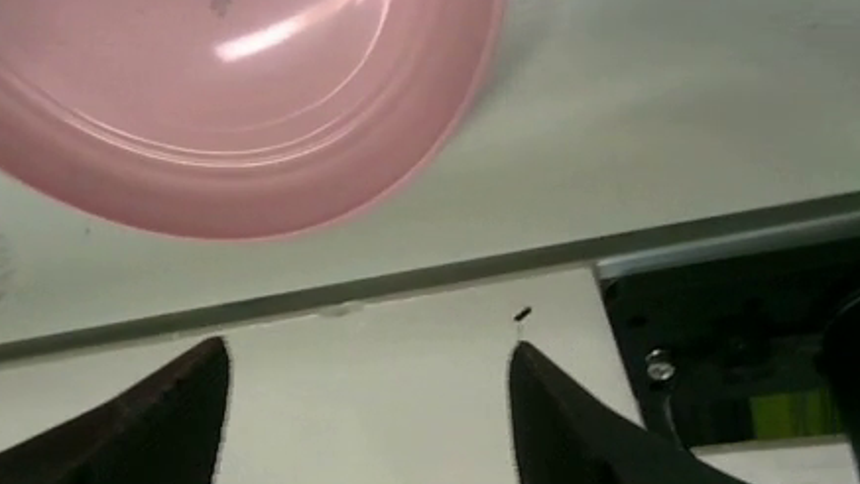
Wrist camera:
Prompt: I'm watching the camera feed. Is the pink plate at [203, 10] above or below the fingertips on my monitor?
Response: Above.

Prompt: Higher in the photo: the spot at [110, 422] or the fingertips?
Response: The fingertips.

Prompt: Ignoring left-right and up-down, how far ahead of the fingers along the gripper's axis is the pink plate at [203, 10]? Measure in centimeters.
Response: 12.5 cm.

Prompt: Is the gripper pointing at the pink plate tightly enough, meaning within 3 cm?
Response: No.

